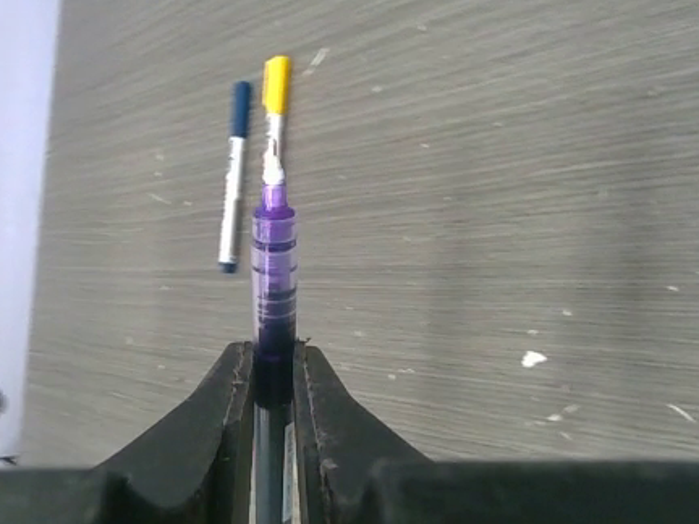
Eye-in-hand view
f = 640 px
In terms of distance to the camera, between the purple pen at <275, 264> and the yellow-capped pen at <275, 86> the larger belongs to the yellow-capped pen.
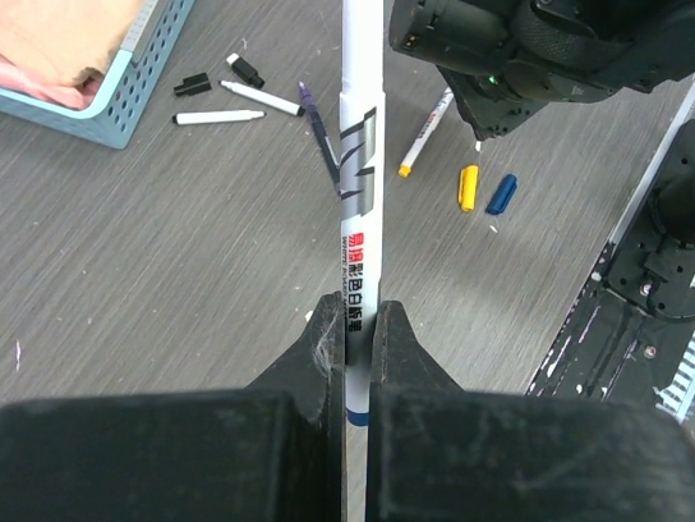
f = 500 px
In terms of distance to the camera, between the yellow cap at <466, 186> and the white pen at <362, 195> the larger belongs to the yellow cap.
